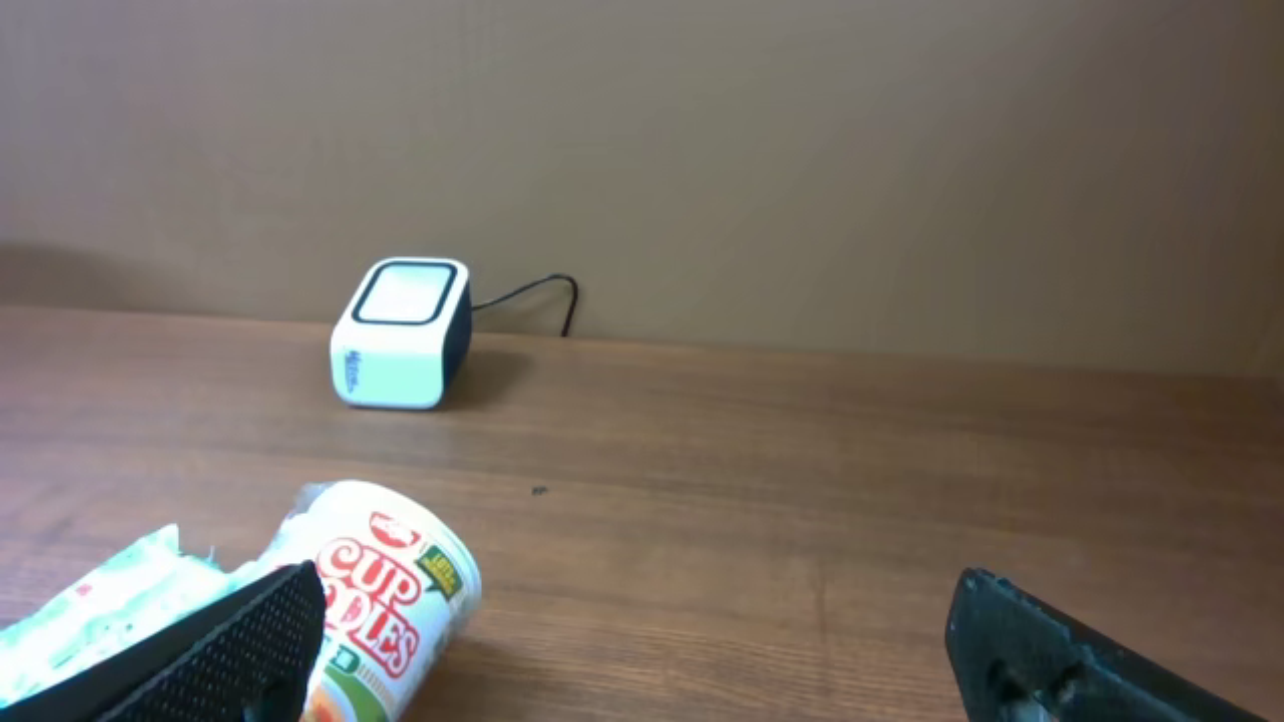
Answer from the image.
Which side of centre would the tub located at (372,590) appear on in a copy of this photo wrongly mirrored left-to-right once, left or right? right
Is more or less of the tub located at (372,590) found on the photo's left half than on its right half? more
